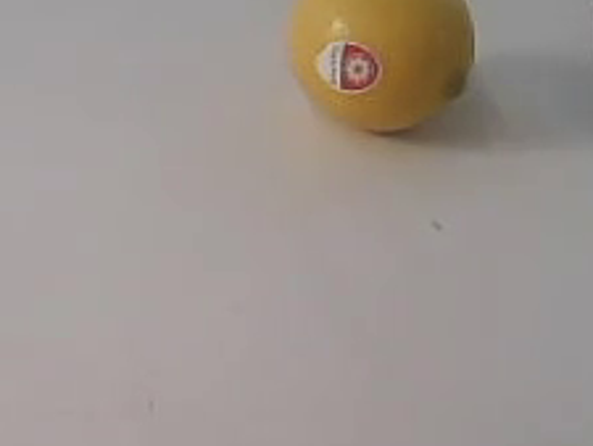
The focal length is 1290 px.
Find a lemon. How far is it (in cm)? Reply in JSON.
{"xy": [386, 38], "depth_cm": 41.3}
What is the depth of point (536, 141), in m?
0.439
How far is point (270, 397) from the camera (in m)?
0.343
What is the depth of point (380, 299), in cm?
37.5
